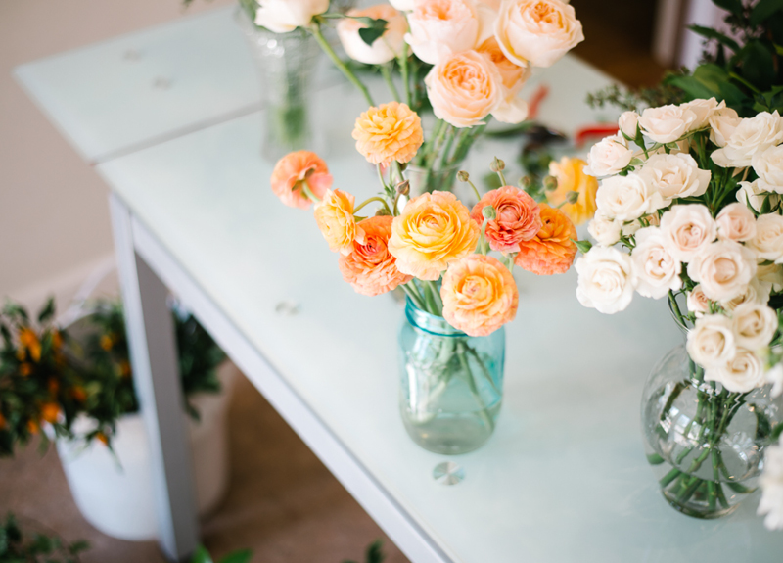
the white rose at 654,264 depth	33 in
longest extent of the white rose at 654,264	2 in
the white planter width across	11 in
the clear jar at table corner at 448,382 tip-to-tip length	6 in
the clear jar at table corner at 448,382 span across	4 in
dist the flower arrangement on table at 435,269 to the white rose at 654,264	7 in
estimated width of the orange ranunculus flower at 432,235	3 in
